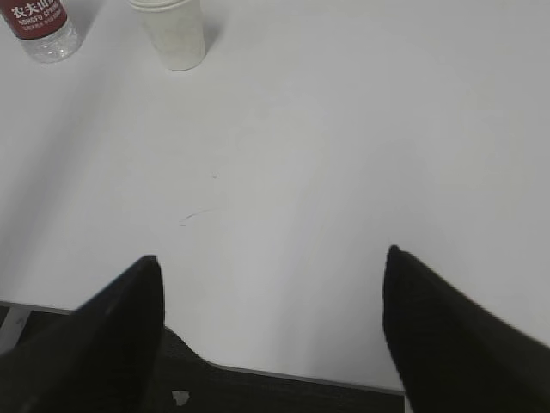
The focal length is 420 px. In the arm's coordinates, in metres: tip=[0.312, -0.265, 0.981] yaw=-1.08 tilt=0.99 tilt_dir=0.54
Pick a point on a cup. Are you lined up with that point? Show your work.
Cup: at (174, 35)
Going straight down, the gripper lands at: (291, 390)
Offset right in the picture: about -0.110 m
Offset up in the picture: about 0.335 m
Picture right, in the arm's axes = (cos(yaw), sin(yaw)) = (cos(-1.08), sin(-1.08)) = (0.471, -0.882)
Picture up, in the arm's axes = (-sin(yaw), cos(yaw)) = (0.882, 0.471)
Move = offset right * picture right + offset up * picture up = -0.110 * (0.471, -0.882) + 0.335 * (0.882, 0.471) = (0.244, 0.255) m
Goal = tip + move = (0.312, -0.265) + (0.244, 0.255) = (0.556, -0.010) m
Length of the move = sqrt(0.244^2 + 0.255^2) = 0.353 m
Lined up (within 0.02 m)? 0.353 >= 0.02, so no
